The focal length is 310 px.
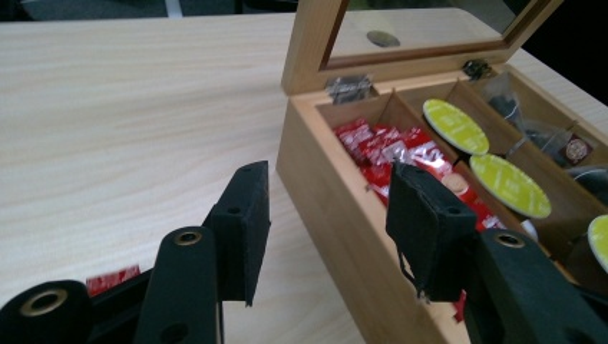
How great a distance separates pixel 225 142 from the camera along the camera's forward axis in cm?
26.5

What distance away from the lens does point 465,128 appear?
0.703ft

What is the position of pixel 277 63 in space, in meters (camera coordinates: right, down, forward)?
(-0.030, -0.123, 0.352)

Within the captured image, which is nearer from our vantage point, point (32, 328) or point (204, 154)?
point (32, 328)

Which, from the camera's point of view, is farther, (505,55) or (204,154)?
(505,55)

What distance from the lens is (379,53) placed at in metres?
0.21

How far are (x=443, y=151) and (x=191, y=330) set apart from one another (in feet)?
0.62

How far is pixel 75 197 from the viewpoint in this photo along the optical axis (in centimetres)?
20.9

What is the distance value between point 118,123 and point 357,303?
0.757 ft

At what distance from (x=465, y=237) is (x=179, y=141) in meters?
0.23

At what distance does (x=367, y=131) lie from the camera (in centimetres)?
21.8

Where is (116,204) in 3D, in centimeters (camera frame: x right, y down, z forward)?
(-12.8, 2.2, 21.2)

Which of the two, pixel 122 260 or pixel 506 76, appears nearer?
pixel 122 260

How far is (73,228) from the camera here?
7.72 inches

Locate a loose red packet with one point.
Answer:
[111,281]

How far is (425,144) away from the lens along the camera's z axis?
0.20 m

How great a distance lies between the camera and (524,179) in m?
0.20

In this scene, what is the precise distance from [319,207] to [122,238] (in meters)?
0.13
